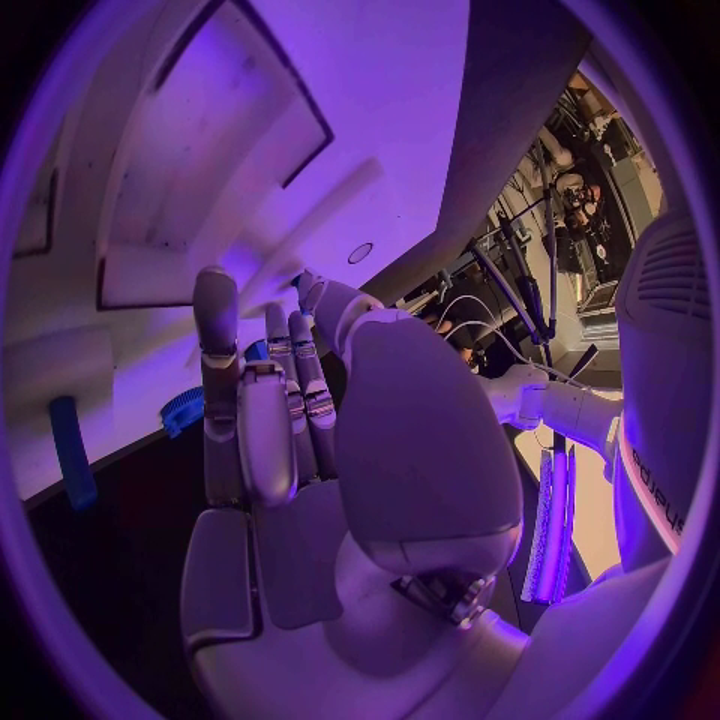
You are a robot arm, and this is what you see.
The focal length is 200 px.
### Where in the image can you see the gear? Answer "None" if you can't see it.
(183,410)

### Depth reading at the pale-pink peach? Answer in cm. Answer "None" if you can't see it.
None

